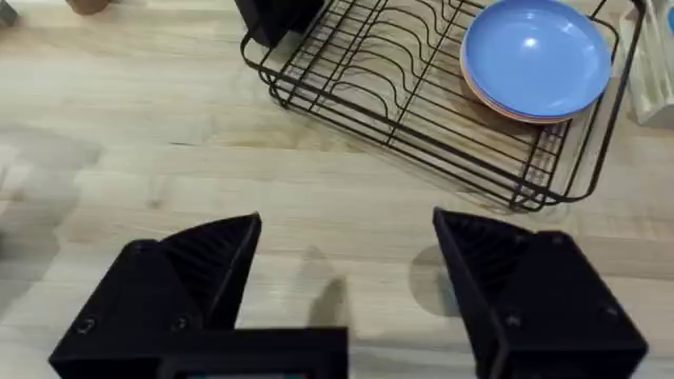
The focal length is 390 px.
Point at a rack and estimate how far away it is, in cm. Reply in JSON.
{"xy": [421, 95], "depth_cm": 51.7}
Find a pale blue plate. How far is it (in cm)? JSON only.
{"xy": [538, 55], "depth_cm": 49.9}
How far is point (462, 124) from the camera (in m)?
0.499
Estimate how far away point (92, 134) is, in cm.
50.5
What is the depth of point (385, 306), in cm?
41.8
